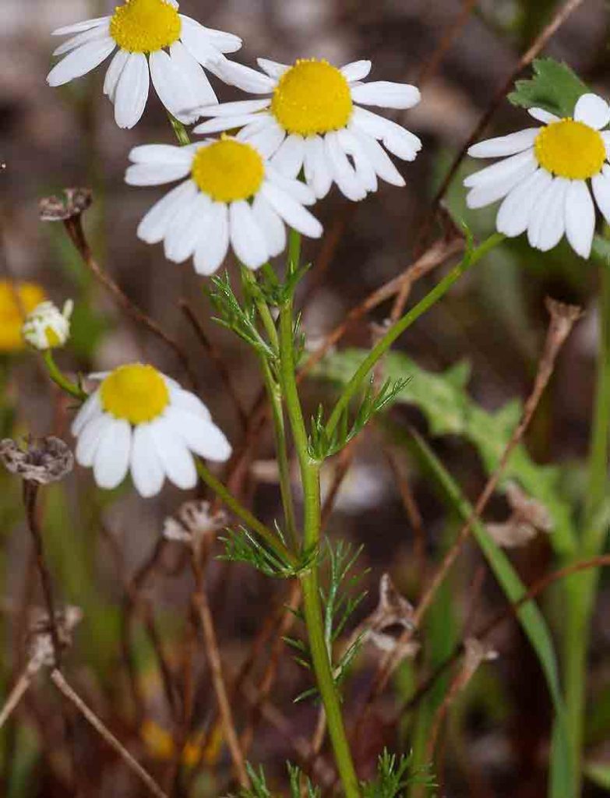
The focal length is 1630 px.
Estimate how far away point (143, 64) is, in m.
0.15
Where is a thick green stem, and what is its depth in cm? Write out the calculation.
Pixel: (404, 326)
Edges: (326, 431), (495, 233)
Size in the image = √((495 - 326)² + (431 - 233)²) = 260 px
True size ≈ 2.3 cm
Distance = focal length · true size / size in the image = 1630 · 2.3 / 260 = 14.4 cm
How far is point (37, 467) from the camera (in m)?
0.16
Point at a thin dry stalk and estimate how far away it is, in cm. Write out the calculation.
Pixel: (216, 672)
Edges: (193, 551), (244, 787)
Size in the image = √((244 - 193)² + (787 - 551)²) = 241 px
True size ≈ 2.8 cm
Distance = focal length · true size / size in the image = 1630 · 2.8 / 241 = 18.9 cm
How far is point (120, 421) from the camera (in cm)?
13.9
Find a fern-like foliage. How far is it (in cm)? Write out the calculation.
Pixel: (358, 422)
Edges: (309, 453), (407, 377)
Size in the image = √((407 - 309)² + (453 - 377)²) = 124 px
True size ≈ 1.2 cm
Distance = focal length · true size / size in the image = 1630 · 1.2 / 124 = 15.8 cm
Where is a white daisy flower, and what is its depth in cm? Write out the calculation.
Pixel: (319, 122)
Edges: (203, 109), (418, 150)
Size in the image = √((418 - 203)² + (150 - 109)²) = 219 px
True size ≈ 2.0 cm
Distance = focal length · true size / size in the image = 1630 · 2.0 / 219 = 14.9 cm
